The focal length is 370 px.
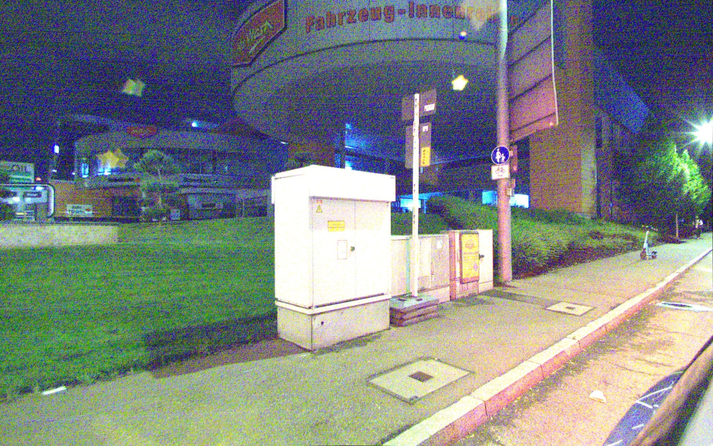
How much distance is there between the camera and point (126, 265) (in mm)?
5763

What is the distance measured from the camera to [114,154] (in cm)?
5290

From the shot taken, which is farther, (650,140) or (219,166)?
(219,166)

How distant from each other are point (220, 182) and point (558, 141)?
4003 cm

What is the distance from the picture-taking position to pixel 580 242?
50.0 feet

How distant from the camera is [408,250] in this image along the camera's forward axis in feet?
18.2

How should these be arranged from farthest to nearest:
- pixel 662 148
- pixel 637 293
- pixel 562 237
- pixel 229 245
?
pixel 662 148 > pixel 562 237 > pixel 229 245 > pixel 637 293

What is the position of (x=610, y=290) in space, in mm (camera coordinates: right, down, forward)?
(5117, 1354, 7283)

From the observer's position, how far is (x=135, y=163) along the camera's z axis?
12080mm

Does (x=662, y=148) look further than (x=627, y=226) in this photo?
Yes

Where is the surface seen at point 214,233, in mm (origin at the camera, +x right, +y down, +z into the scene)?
(-3874, 410, 10382)

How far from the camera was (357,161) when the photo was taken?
2593 inches

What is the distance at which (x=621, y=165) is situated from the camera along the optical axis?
36.1 metres

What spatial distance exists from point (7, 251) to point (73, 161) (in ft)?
197

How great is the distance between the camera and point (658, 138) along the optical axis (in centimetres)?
2934

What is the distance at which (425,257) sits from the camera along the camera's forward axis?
5880mm

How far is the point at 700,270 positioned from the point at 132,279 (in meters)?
14.8

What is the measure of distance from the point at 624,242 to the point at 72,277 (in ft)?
72.2

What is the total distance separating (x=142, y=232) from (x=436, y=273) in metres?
8.63

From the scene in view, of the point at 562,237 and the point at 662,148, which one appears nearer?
the point at 562,237

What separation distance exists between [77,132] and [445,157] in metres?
54.7

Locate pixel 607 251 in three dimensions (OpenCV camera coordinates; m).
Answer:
(10.37, 1.29, 14.94)

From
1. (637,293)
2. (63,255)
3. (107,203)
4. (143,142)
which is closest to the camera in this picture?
(63,255)
